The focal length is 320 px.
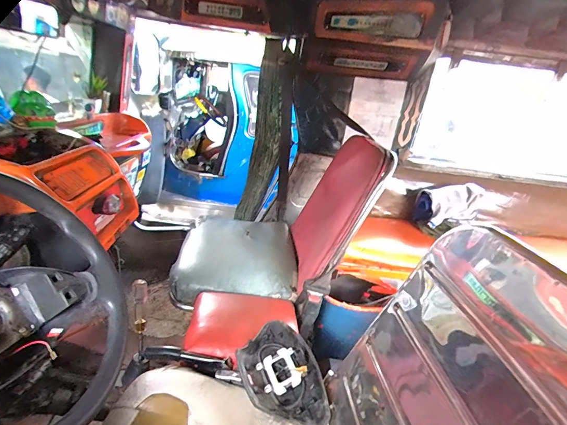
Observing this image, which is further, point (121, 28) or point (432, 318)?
point (121, 28)

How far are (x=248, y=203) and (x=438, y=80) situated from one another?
999 mm

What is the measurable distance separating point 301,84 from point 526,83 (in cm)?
95.8

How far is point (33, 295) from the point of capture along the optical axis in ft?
1.36

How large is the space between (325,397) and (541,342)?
0.43 metres

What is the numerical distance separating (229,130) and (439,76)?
168.7 cm

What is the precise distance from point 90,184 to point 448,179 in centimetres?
153.5

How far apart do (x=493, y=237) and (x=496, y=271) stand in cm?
4.9

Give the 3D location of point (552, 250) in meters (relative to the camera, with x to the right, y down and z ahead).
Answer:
(1.153, 0.166, 1.552)

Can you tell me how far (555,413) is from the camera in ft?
1.10

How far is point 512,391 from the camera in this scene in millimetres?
378

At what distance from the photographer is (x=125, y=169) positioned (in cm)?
105.2

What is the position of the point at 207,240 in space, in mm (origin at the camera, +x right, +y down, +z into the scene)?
(-298, 109, 1208)

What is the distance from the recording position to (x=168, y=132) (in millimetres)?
2468

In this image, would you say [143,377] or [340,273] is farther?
[340,273]

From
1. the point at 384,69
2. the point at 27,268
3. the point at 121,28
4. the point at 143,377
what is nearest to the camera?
the point at 27,268

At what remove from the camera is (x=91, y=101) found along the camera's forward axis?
1004 millimetres

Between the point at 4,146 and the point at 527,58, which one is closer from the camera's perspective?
the point at 4,146

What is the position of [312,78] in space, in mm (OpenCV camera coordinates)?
(112, -561, 1363)

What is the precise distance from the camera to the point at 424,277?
22.30 inches

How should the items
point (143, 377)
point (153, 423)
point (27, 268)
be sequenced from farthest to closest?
point (143, 377) > point (153, 423) > point (27, 268)

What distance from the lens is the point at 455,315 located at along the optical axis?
482mm

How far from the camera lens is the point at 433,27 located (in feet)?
4.22
